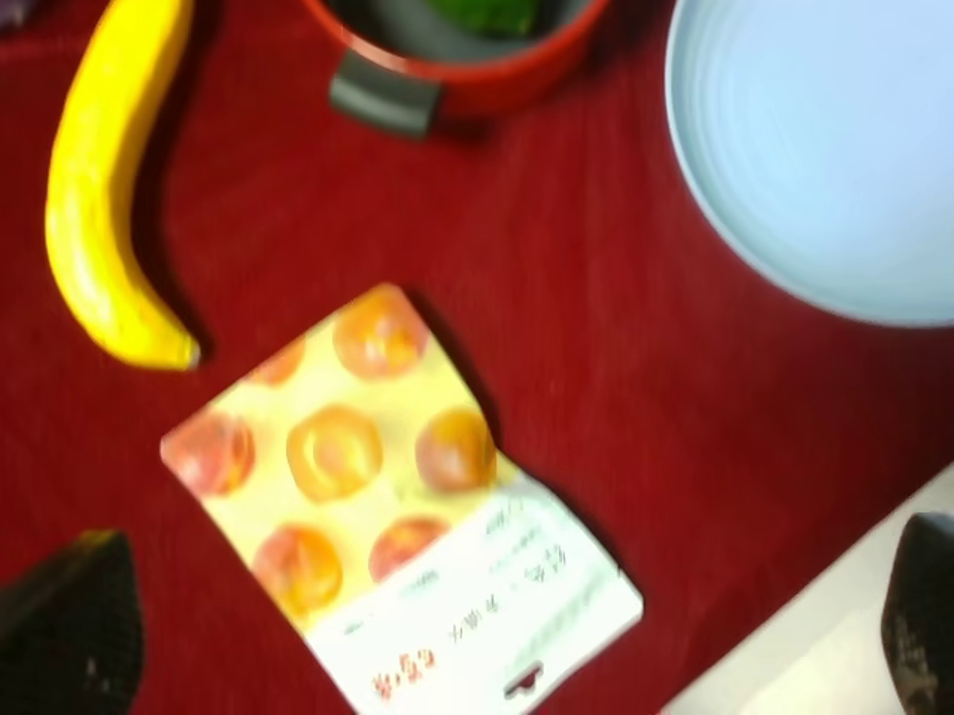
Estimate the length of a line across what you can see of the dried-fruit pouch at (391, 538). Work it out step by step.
Real size ≈ 12.3 cm
Opposite edges: (288, 618), (501, 454)
Size in the image = √((501 − 288)² + (618 − 454)²) = 269 px
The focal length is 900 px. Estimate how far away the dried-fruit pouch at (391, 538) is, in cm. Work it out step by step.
Distance from the camera = focal length × real size ÷ size in the image = 900 × 12.3 ÷ 269 = 41.2 cm
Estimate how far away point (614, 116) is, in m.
0.43
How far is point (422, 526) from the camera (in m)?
0.40
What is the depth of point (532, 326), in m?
0.43
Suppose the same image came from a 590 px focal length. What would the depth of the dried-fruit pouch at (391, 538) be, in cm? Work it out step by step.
Distance from the camera = focal length × real size ÷ size in the image = 590 × 12.3 ÷ 269 = 27.0 cm
